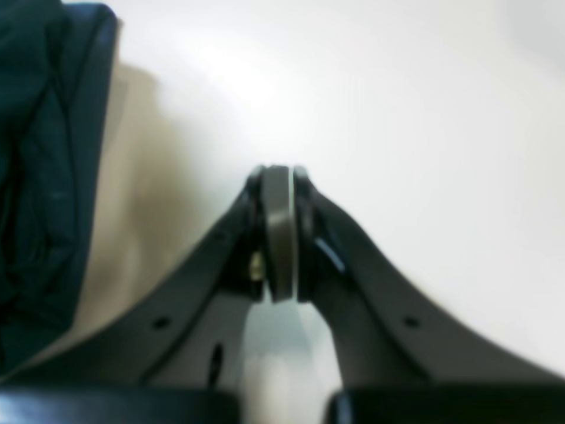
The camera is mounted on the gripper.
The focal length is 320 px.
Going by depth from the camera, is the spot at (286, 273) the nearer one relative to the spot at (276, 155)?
yep

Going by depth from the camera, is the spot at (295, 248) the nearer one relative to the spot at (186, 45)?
yep

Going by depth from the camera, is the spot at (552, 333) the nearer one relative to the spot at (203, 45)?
yep

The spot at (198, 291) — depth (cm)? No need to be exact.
approximately 6 centimetres

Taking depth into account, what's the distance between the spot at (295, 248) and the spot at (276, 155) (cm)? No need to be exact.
approximately 8 centimetres

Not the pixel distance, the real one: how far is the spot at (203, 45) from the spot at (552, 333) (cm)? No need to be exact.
approximately 22 centimetres

